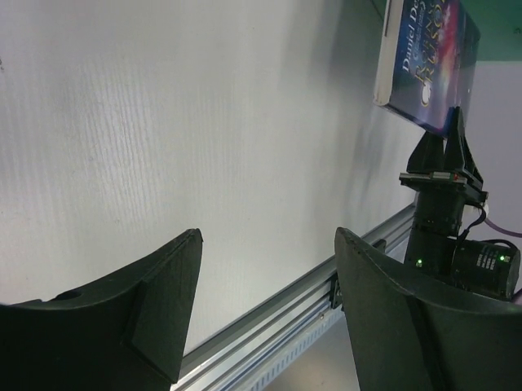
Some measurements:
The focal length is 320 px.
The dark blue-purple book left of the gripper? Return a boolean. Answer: false
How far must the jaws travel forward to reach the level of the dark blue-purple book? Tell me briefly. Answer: Looks like 25.1 cm.
